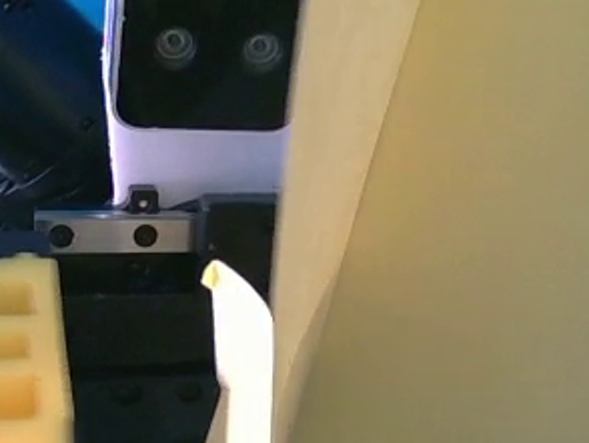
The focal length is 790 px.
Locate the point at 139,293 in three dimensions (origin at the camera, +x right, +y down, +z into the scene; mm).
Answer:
(-38, 17, 188)

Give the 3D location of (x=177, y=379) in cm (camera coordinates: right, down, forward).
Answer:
(-2.9, 3.9, 19.3)

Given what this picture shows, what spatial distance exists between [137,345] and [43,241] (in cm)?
4.2

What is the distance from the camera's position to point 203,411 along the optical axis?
7.75 inches

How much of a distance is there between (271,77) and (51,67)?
0.091 metres

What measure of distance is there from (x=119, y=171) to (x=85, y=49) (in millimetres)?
73

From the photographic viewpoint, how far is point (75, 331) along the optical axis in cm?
18.5

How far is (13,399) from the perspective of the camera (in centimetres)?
13.2

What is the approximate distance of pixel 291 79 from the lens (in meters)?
0.172

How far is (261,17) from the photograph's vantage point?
162mm

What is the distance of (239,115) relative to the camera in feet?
0.583

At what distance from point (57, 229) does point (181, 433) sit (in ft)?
0.198

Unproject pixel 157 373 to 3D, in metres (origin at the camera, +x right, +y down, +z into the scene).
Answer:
(-0.034, 0.038, 0.194)

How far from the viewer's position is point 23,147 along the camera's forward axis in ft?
0.778

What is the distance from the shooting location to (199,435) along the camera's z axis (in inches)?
7.81

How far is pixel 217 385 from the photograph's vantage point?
0.199 meters
